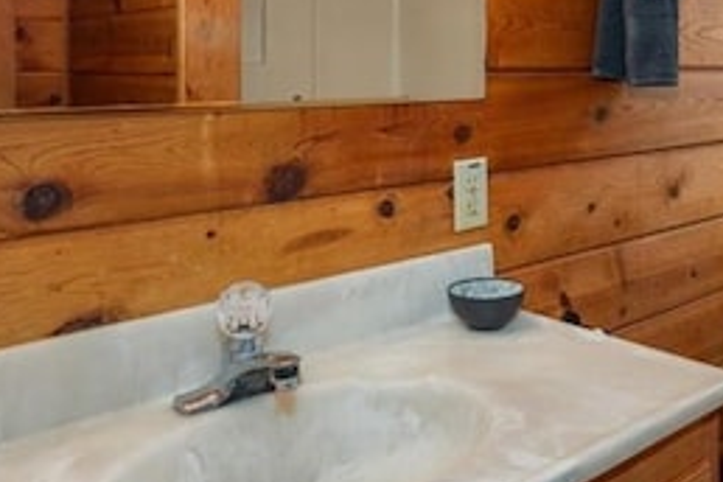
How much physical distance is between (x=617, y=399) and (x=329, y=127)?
0.57 meters

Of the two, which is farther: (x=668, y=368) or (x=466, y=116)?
(x=466, y=116)

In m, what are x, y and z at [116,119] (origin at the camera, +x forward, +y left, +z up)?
(1.08, 0.30, 0.16)

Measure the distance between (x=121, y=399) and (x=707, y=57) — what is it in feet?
4.66

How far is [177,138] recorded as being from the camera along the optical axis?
113cm

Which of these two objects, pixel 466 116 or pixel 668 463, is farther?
pixel 466 116

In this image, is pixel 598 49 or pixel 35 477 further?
pixel 598 49

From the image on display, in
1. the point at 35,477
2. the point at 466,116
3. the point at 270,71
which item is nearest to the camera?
the point at 35,477

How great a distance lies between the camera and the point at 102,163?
3.54 ft

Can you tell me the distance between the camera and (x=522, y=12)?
143 cm

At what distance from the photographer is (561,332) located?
1.28 metres

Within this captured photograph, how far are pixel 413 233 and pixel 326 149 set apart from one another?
0.70 ft

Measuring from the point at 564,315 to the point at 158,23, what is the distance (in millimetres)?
918

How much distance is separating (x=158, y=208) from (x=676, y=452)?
73cm

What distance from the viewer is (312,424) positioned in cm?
113

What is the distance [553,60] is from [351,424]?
77 cm

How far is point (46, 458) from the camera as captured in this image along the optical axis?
99 cm

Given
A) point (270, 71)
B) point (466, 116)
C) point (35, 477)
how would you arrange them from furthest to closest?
point (466, 116) → point (270, 71) → point (35, 477)

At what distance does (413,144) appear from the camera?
1.33 m

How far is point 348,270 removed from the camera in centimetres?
129

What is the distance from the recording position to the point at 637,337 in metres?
1.72

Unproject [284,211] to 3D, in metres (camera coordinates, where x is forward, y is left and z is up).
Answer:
(1.22, 0.10, 0.05)

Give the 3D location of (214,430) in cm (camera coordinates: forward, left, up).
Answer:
(107, 16, -22)
